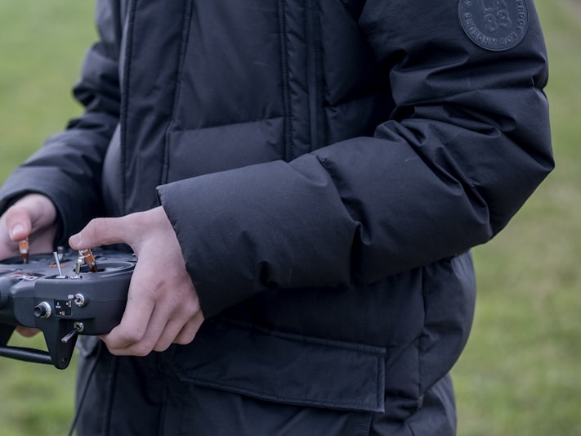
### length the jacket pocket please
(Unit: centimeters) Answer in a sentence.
I'd say 17.9 cm.

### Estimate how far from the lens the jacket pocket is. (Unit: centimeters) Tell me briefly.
Roughly 112.5 cm from the viewpoint.

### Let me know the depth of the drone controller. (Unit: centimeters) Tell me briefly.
Approximately 109.1 cm.

